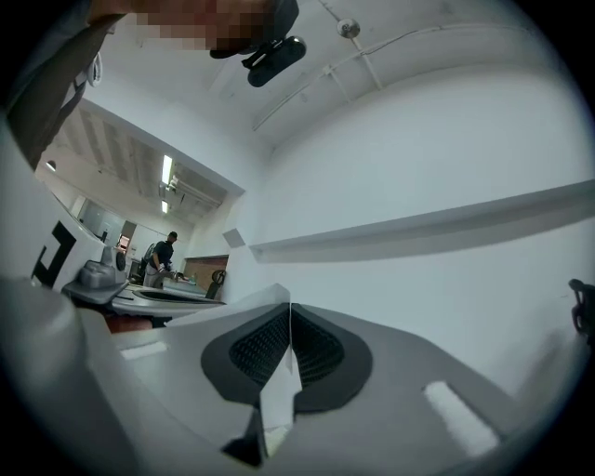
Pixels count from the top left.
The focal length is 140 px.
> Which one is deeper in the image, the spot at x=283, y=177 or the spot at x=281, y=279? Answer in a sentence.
In this photo, of the spot at x=281, y=279 and the spot at x=283, y=177, the more distant one is the spot at x=283, y=177.
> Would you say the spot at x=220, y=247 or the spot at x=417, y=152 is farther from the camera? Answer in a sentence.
Depth comparison of the spot at x=220, y=247 and the spot at x=417, y=152: the farther is the spot at x=220, y=247.
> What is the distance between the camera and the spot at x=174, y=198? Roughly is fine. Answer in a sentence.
In camera coordinates, the spot at x=174, y=198 has a depth of 3.5 meters.
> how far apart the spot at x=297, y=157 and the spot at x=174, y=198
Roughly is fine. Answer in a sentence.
Taking depth into account, the spot at x=297, y=157 and the spot at x=174, y=198 are 4.3 meters apart.
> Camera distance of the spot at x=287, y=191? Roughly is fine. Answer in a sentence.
From the lens, the spot at x=287, y=191 is about 1.3 meters away.
